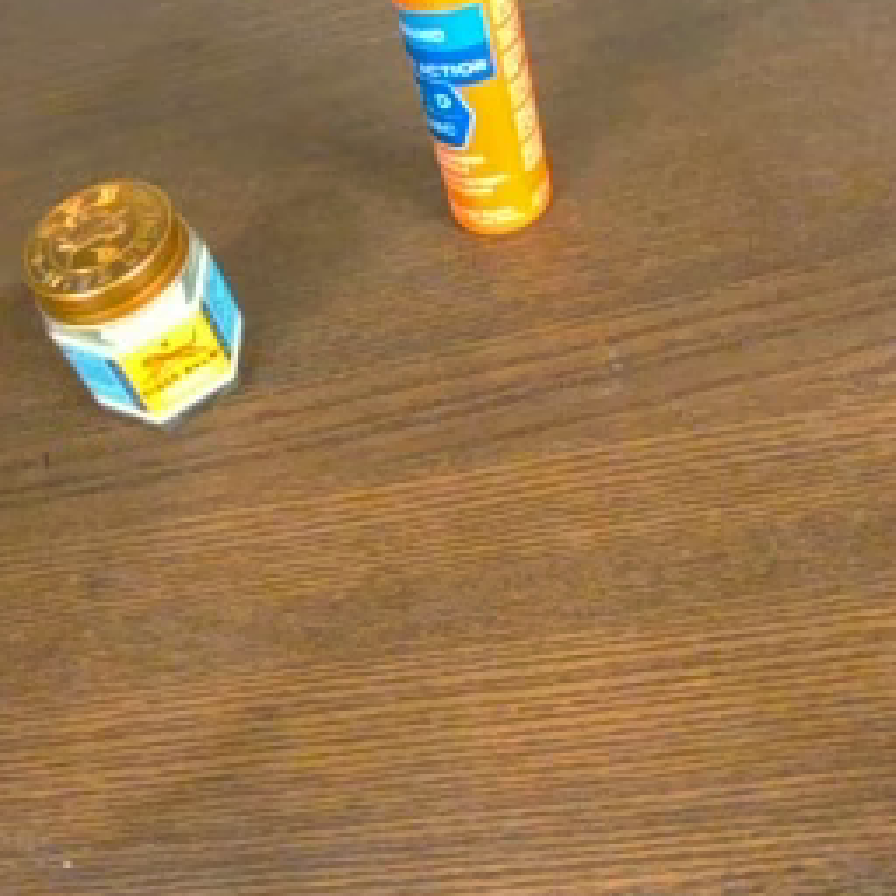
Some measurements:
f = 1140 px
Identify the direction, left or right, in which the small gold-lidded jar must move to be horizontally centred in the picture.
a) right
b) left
a
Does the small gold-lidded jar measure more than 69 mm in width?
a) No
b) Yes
a
